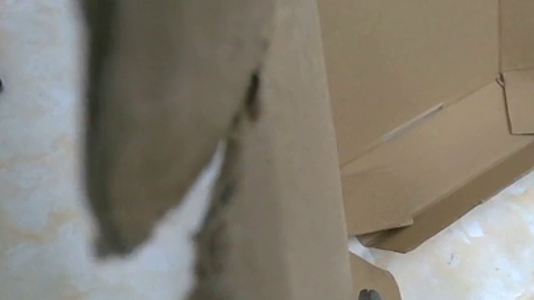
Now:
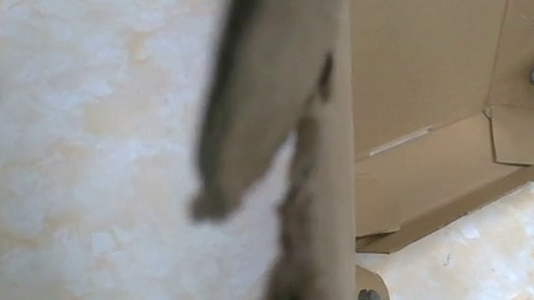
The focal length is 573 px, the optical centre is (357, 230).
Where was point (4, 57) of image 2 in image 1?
[10, 51]
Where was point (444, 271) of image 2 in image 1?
[448, 269]
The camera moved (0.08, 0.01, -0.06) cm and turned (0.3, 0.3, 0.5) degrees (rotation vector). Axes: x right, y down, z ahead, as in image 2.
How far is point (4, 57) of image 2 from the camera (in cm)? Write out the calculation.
In image 1: (10, 51)
Lens distortion: small
Corrected for the turn = (10, 51) rotated by (-0.3, -0.3, -0.5) degrees = (5, 57)
Shift in x = 5 - 4 = 1 px, too small to triangulate
Estimated depth ≈ 41.7 cm
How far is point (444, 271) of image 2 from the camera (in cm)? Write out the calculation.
In image 1: (448, 269)
Lens distortion: small
Corrected for the turn = (448, 269) rotated by (-0.3, -0.3, -0.5) degrees = (445, 271)
Shift in x = 445 - 444 = 1 px, too small to triangulate
Estimated depth ≈ 40.1 cm
